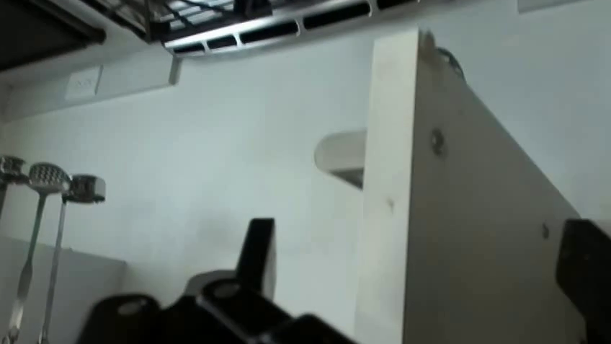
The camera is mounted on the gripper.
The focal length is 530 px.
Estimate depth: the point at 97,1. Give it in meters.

1.057

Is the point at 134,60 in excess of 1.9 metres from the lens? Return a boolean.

false

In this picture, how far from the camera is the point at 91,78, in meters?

1.355

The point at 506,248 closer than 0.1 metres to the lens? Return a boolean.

false

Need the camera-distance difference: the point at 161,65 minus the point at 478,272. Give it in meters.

0.983

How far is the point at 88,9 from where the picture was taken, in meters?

1.057

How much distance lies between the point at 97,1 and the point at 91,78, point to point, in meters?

0.340

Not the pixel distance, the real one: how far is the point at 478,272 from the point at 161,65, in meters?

1.097

